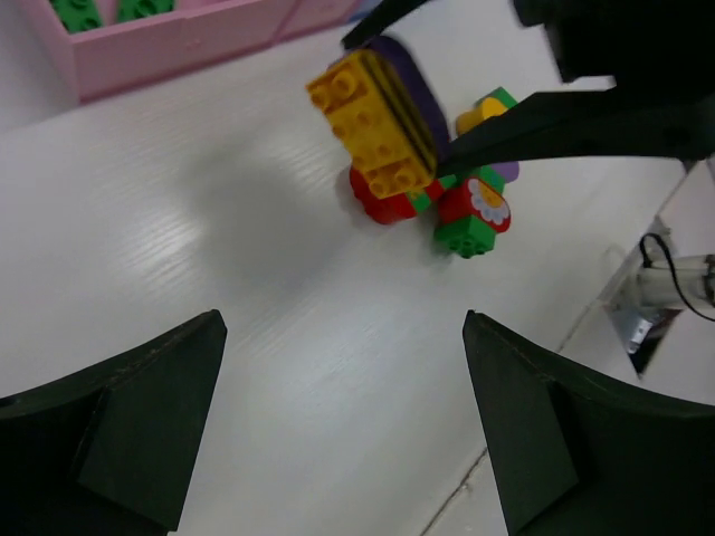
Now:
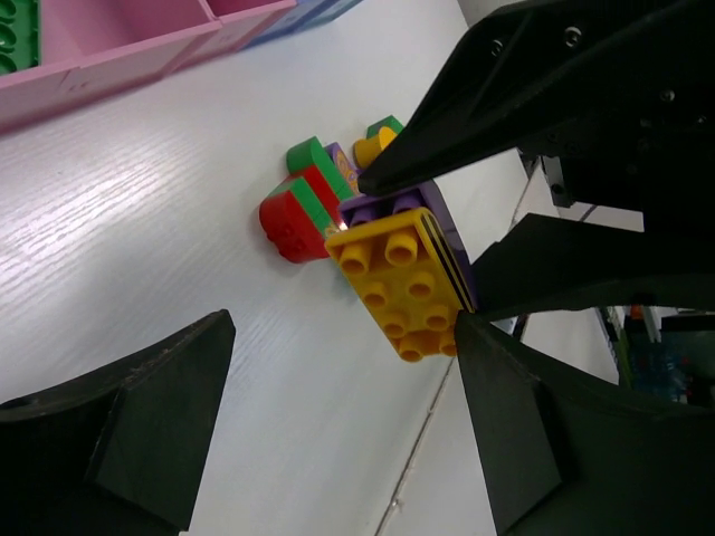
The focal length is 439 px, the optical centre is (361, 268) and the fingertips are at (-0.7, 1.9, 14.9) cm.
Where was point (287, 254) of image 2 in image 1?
[373, 213]
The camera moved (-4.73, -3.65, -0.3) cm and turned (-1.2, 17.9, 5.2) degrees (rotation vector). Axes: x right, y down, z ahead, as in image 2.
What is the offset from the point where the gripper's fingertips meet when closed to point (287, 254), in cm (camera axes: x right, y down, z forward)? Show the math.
In image 1: (373, 213)
Lens distortion: small
Without the rotation = (373, 213) rotated by (1.2, -17.9, -5.2) degrees = (227, 207)
Shift in x = 227 - 287 = -60 px
Pixels from centre = 227 - 361 = -134 px
Depth = (focal length * move right - pixels from centre * move ahead) / shift = (439 * (-4.73) - (-134) * (-0.3)) / (-60) = (-2076.47 - 40.2) / (-60) = -2116.67 / (-60) = 35.3 cm
Right of the camera = (x - centre x) * depth / focal length = (287 - 361) * 35.3 / 439 = -6.0 cm
Down from the camera = (y - centre y) * depth / focal length = (254 - 268) * 35.3 / 439 = -1.1 cm
From the fingertips = (right, down, depth) - fingertips = (-6.0, -1.1, 35.3) - (-0.7, 1.9, 14.9) = (-5.3, -3.0, 20.4) cm
Would the fingertips close on that exact spot? no
